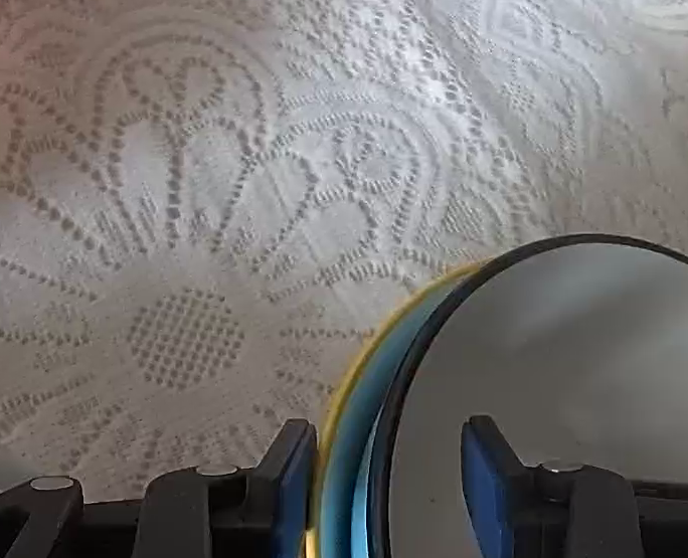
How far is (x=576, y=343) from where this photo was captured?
19.5 cm

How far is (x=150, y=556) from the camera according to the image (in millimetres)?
80

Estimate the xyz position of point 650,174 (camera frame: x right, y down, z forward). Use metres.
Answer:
(0.140, -0.047, 0.323)

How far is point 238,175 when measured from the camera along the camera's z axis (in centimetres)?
25.2

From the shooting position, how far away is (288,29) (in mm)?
289

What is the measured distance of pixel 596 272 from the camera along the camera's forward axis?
185 mm

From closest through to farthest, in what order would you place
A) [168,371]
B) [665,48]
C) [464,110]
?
[168,371] < [464,110] < [665,48]

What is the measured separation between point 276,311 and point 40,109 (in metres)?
0.106

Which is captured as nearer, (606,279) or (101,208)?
(606,279)

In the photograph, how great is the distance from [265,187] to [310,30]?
0.079 metres

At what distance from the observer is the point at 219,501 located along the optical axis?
0.101 m

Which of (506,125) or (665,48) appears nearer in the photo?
(506,125)

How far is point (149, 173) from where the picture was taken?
0.791 feet

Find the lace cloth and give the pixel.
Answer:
(233,93)

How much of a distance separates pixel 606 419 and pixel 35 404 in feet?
0.524

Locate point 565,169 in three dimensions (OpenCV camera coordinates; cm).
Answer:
(9.3, -4.6, 30.5)

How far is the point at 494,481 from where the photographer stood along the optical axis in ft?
0.357

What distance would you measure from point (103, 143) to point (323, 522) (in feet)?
0.535
